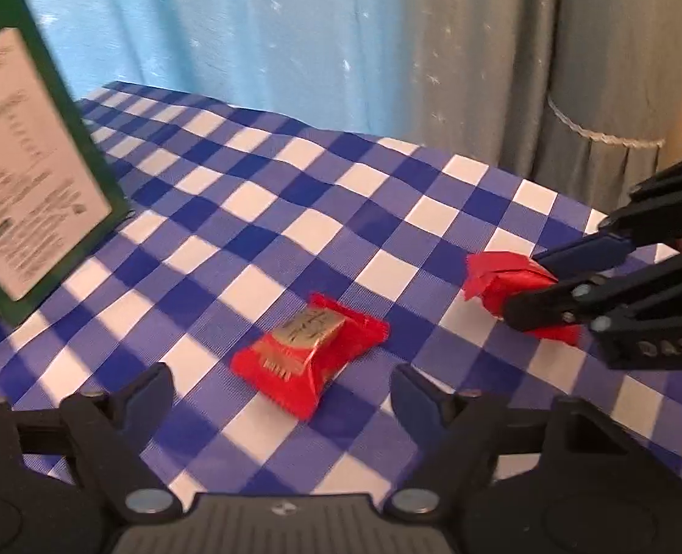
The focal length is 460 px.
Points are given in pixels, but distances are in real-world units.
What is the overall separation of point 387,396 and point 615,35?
3.285 feet

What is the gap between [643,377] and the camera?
0.207 metres

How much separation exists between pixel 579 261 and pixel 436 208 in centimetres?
11.6

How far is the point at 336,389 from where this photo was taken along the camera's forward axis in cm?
22.2

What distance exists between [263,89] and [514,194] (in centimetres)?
53.4

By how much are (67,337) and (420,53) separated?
3.153ft

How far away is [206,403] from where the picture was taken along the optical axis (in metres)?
0.219

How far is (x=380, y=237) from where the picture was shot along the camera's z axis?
280mm

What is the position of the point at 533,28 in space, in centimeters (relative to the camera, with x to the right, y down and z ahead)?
(48.8, -59.0, 91.9)

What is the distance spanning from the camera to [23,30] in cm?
18.1

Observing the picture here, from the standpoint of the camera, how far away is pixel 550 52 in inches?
37.98

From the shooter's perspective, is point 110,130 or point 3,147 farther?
point 110,130

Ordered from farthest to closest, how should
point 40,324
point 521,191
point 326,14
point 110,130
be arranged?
point 326,14 → point 110,130 → point 521,191 → point 40,324

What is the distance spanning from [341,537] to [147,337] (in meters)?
0.218

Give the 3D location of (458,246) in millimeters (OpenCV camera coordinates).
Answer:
(72, -18, 273)

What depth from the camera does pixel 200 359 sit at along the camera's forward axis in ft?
0.767

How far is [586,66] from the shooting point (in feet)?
2.936

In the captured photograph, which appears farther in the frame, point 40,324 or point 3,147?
point 40,324

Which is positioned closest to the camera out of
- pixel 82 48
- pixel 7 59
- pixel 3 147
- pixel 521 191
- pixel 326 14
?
pixel 7 59

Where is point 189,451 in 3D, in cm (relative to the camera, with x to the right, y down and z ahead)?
(-7.2, 8.6, 20.3)

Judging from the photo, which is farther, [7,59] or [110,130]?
[110,130]

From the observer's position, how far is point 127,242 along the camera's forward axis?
0.291 meters

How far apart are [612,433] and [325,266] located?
20.7 cm
